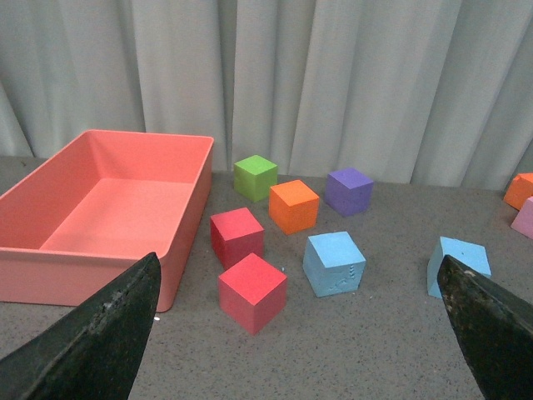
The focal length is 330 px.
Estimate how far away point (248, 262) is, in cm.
41.4
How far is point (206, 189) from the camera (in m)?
0.604
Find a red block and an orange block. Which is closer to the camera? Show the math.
Red block: pixel (252, 287), depth ≈ 38.1 cm
Orange block: pixel (293, 206), depth ≈ 52.8 cm
Depths: 38.1 < 52.8
Closer to the camera: red block
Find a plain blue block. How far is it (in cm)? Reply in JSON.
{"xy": [334, 262], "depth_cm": 42.3}
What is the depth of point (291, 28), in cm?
58.9
